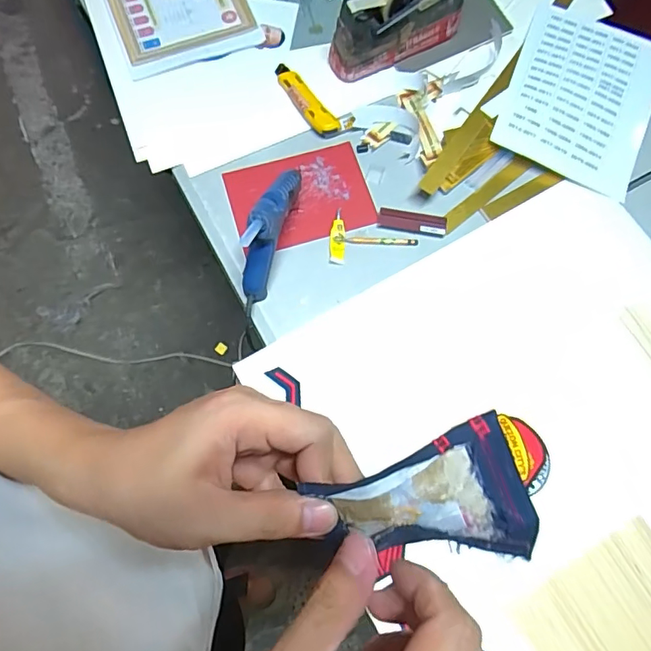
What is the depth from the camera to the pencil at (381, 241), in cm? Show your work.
Edge pixels: (344, 240), (418, 242)
Actual size across the line of sight ≈ 10.3 cm
Apparent size = √((418 - 344)² + (242 - 240)²) = 74 px
Focal length ≈ 510 px
Depth = focal length × actual size / apparent size = 510 × 10.3 / 74 = 71.0 cm
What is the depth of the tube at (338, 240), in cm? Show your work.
Edge pixels: (338, 209), (337, 264)
Actual size across the line of sight ≈ 7.6 cm
Apparent size = √((338 - 337)² + (264 - 209)²) = 55 px
Depth = focal length × actual size / apparent size = 510 × 7.6 / 55 = 70.5 cm
